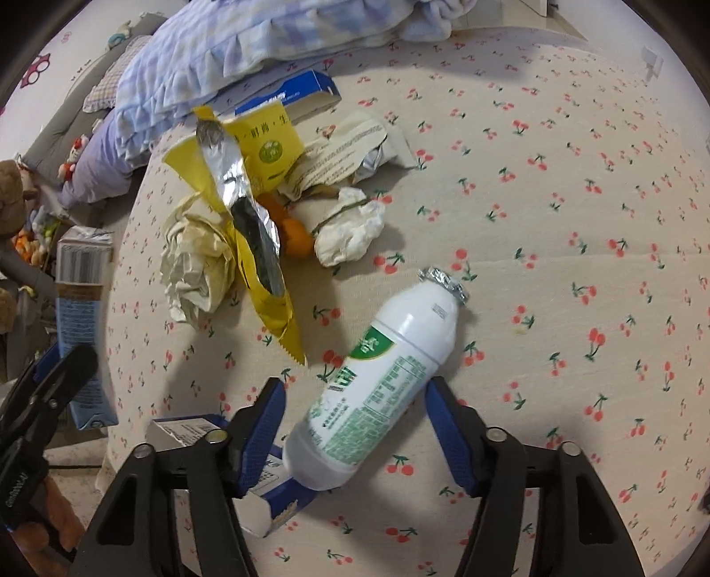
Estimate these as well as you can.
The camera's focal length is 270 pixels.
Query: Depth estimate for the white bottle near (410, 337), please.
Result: approx. 10.5 cm
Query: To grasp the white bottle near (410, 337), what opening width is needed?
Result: approx. 3.3 cm
